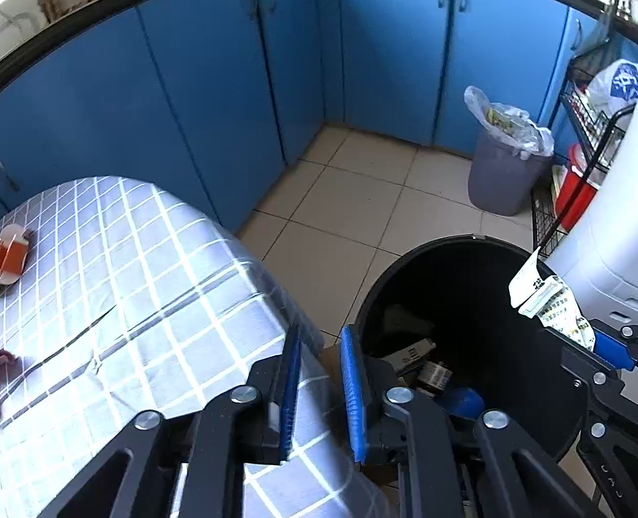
Can you tell how far the spot at column 395, row 193 is from the camera? Report lengths in m.
around 1.049m
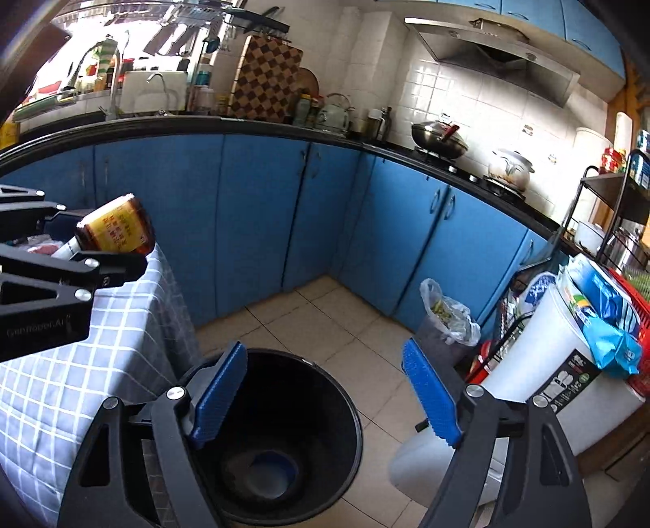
Can you tell how far the spot at column 455, row 309 is from the camera? Report lengths in m.
around 0.933m
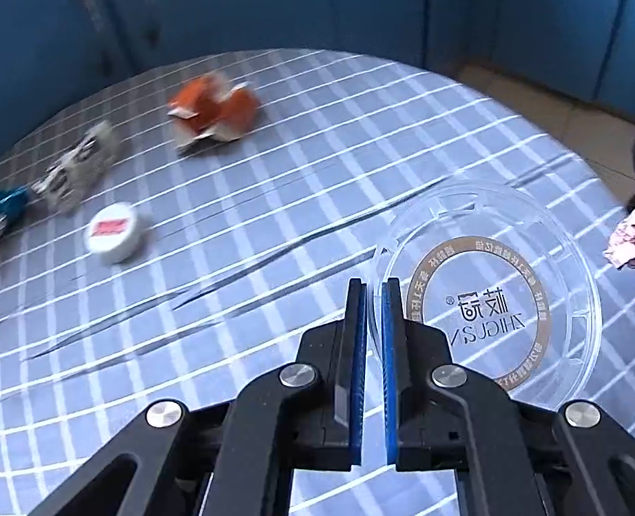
Can you tell how far the spot at column 504, row 474 is from the camera? Report lengths in m.
around 0.054m
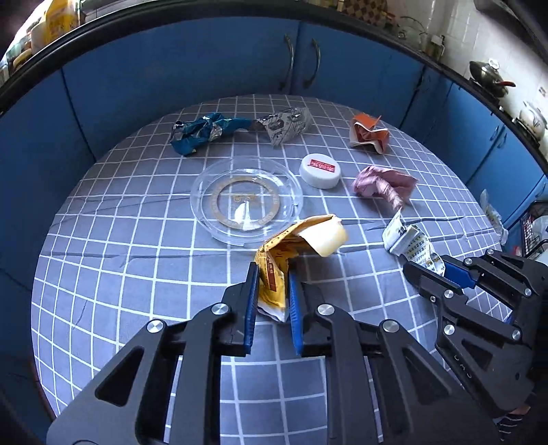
Can you tell how far the grey printed wrapper at pixel column 286, row 125 is from the camera? Report lengths in m.
around 0.218m
